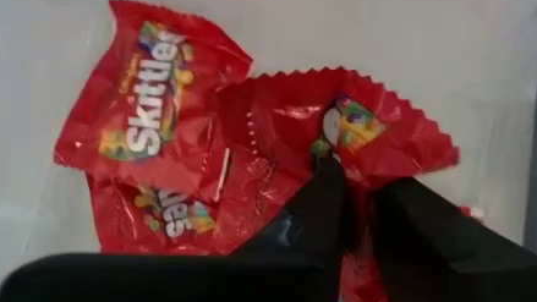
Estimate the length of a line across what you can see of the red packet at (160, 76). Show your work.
True span ≈ 7.7 cm
Opposite edges: (131, 183), (178, 12)
Span in the image = √((178 − 131)² + (183 − 12)²) = 177 px
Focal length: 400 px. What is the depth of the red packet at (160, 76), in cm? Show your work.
Distance = focal length × true span / span in the image = 400 × 7.7 / 177 = 17.4 cm
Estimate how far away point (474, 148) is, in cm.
21.0
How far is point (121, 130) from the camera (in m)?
0.161
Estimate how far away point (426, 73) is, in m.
0.211
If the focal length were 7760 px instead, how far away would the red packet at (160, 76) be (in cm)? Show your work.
Distance = focal length × true span / span in the image = 7760 × 7.7 / 177 = 337.6 cm
